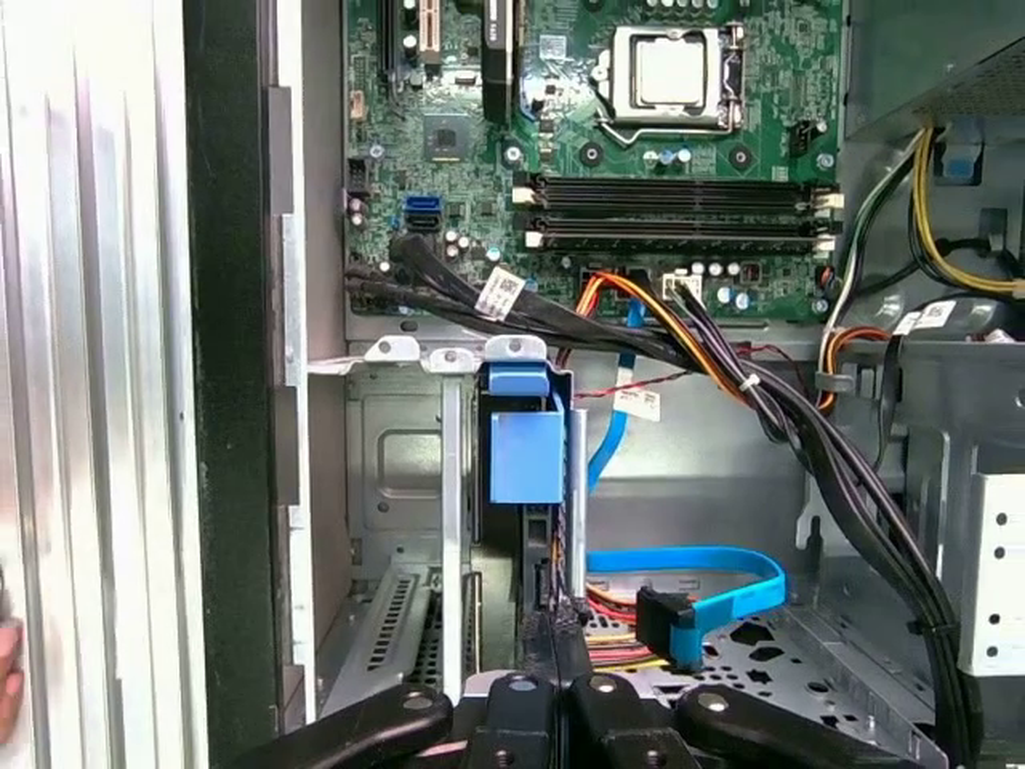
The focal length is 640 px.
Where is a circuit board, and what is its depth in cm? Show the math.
Position in the image: (422, 136)
Edges: (349, 161), (835, 161)
Size in pixels = 835 − 349 = 486 px
Real size ≈ 23.7 cm
Distance from the camera = focal length × real size ÷ size in pixels = 640 × 23.7 ÷ 486 = 31.2 cm
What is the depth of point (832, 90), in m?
0.31
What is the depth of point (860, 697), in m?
0.24
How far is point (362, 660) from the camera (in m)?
0.24
